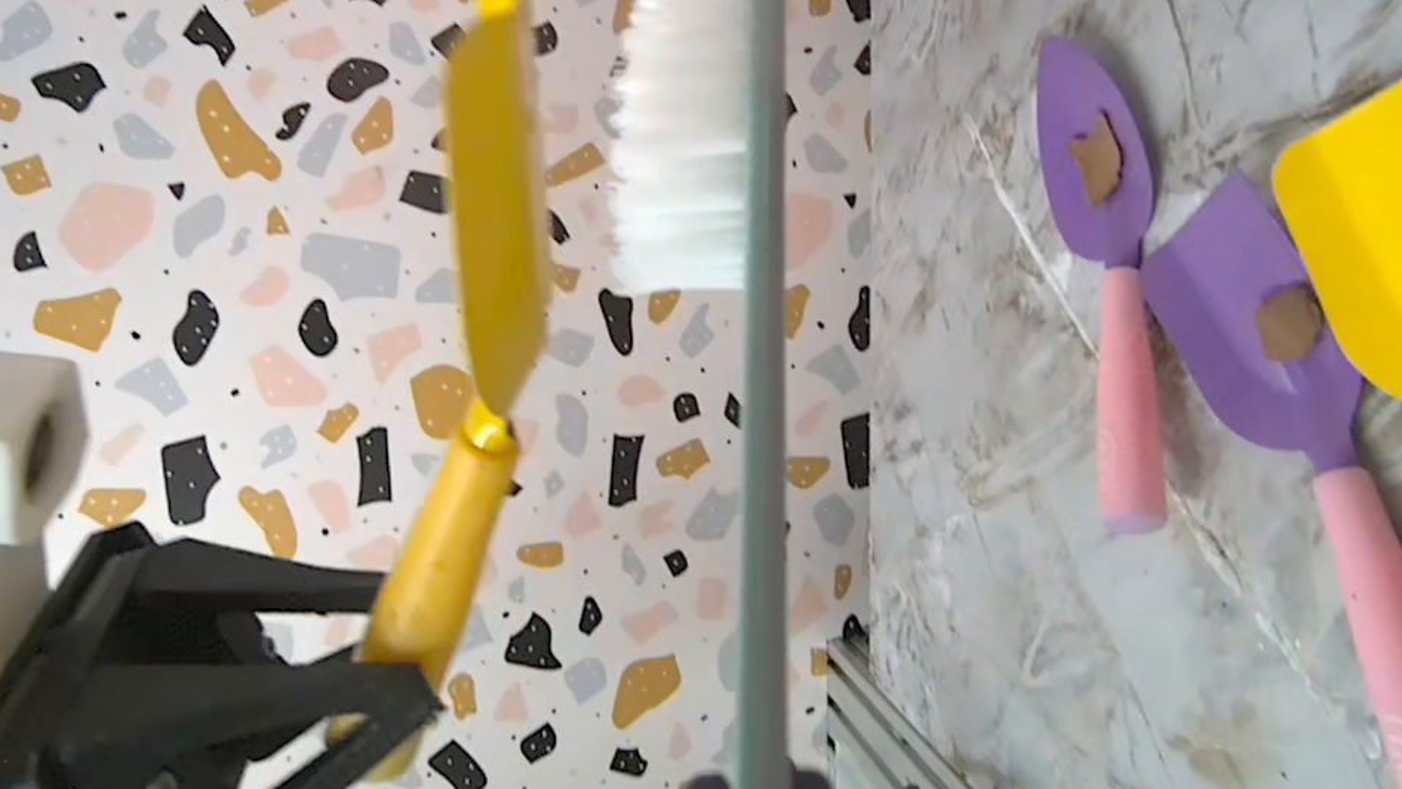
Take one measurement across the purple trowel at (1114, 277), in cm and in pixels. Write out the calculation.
Real span ≈ 19.9 cm
Opposite edges: (1075, 45), (1157, 528)
Apparent span = √((1157 − 1075)² + (528 − 45)²) = 490 px
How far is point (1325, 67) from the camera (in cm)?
33.7
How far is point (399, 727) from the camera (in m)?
0.247
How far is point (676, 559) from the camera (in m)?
0.789
